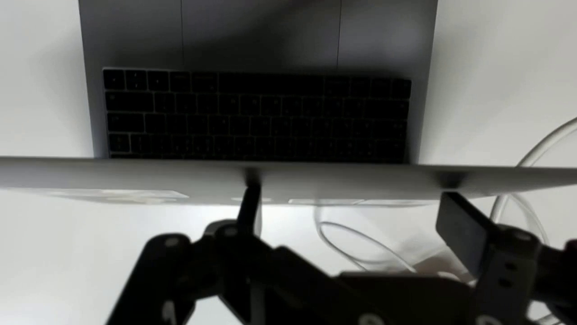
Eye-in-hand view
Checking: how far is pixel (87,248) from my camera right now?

329 millimetres

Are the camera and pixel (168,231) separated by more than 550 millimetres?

nope

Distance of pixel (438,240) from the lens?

347 millimetres

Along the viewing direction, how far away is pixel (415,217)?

340 millimetres

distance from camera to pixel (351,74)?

298 millimetres

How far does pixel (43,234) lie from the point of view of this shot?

322 millimetres

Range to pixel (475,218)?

130 millimetres

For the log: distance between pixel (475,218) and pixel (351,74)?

198 millimetres

